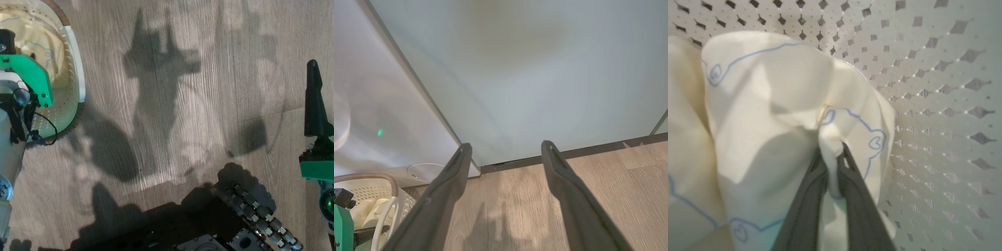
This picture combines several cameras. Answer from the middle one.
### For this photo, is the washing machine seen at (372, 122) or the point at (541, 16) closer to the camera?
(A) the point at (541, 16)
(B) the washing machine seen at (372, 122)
A

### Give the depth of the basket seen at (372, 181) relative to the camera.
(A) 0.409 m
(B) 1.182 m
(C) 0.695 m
A

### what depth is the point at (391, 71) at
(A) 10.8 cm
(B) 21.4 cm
B

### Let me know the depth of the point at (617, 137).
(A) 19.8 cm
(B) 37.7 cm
B

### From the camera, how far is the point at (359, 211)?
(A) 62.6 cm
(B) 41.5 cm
B

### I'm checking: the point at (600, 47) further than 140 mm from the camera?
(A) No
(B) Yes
B

